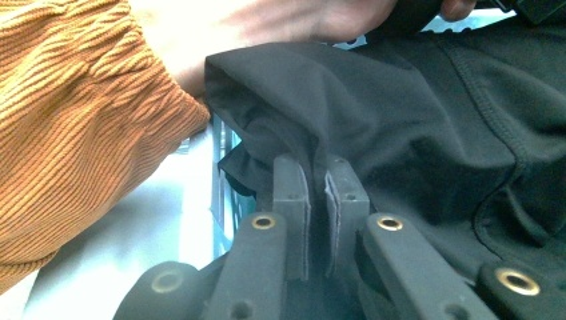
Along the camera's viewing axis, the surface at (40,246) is 130 mm out.
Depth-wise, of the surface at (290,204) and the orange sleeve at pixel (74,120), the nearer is the surface at (290,204).
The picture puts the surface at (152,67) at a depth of 122 mm.
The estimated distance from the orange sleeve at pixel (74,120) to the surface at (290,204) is 95 mm.
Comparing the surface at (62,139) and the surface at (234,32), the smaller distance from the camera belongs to the surface at (62,139).
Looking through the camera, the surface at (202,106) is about 140 mm away.
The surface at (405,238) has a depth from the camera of 66 mm.
